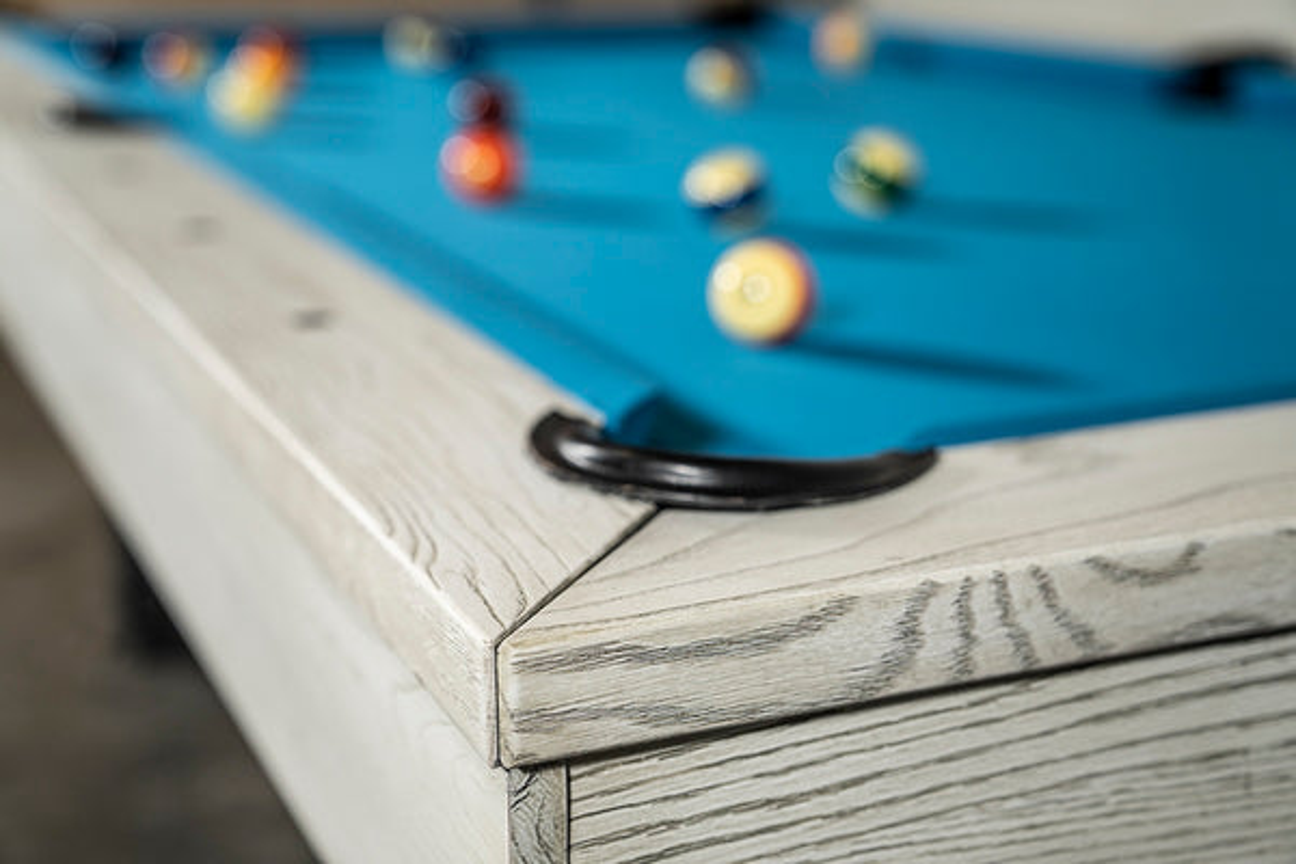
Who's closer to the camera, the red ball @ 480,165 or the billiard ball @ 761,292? The billiard ball
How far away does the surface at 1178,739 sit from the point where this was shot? About 106.4 centimetres
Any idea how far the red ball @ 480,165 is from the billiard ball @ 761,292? About 41.8 centimetres
